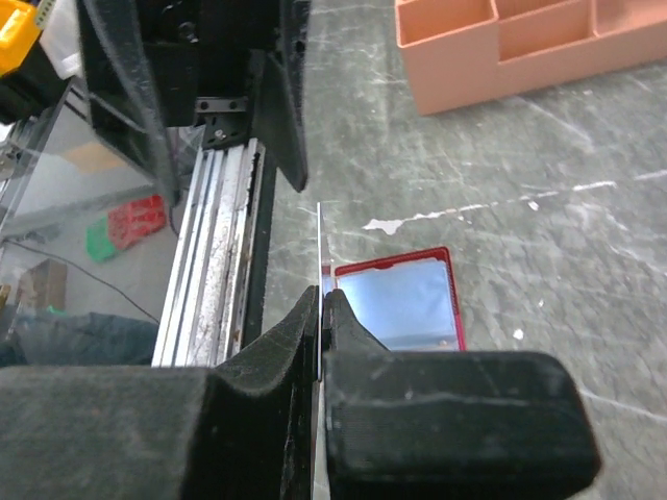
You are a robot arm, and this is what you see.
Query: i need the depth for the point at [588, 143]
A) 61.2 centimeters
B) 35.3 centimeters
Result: B
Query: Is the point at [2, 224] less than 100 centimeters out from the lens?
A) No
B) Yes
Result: B
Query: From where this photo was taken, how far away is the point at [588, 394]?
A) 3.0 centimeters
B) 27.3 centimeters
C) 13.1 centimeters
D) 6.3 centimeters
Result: B
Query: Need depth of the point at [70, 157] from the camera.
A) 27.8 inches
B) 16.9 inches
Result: A
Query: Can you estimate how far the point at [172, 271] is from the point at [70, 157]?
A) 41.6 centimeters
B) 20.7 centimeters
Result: A
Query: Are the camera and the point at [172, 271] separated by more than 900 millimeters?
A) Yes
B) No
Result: B
